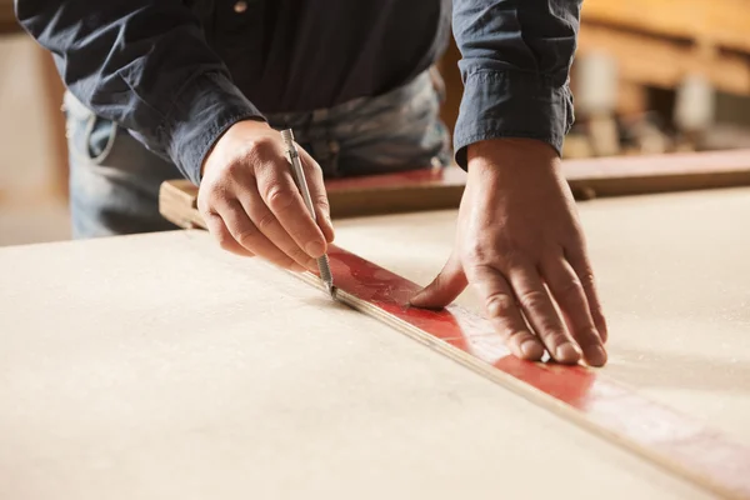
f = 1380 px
From the look of it, the metal tool is 100.1 cm from the camera.
The camera sees the blue jeans at a depth of 137.3 cm.
From the blue jeans located at [323, 133] to the metal tool located at [309, 204] it is 38.1 cm.
The spot at pixel [581, 429] sits 79.0 cm from the camera.
